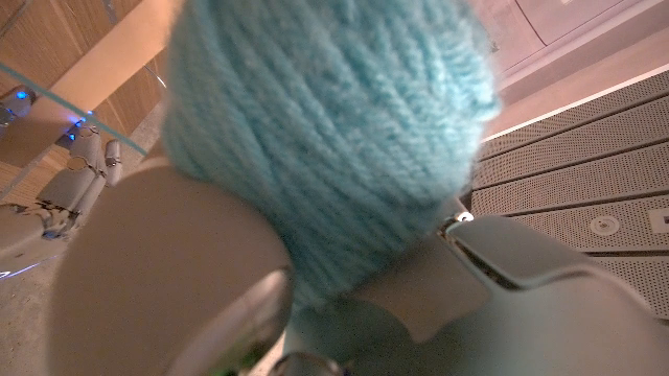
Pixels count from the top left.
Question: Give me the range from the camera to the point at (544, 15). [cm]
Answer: 40.3 centimeters

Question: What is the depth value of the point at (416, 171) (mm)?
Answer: 65 millimeters

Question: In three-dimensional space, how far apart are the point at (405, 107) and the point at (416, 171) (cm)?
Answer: 1.6 centimeters

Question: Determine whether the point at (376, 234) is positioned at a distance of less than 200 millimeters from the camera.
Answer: yes

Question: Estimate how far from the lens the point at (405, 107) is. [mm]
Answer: 60 millimeters

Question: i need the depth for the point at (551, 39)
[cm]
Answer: 42.1 centimeters

